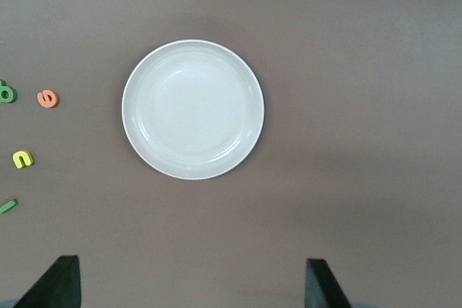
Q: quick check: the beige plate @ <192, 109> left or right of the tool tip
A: left
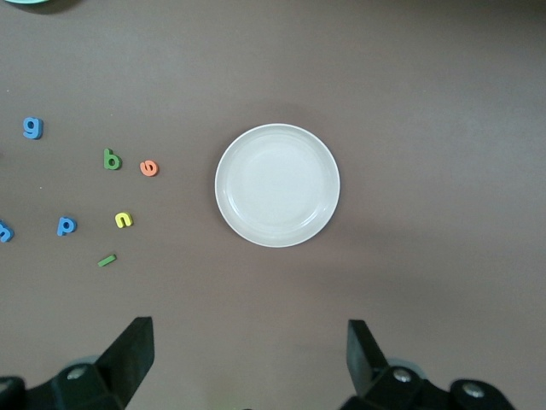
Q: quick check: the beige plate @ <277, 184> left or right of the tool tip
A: right
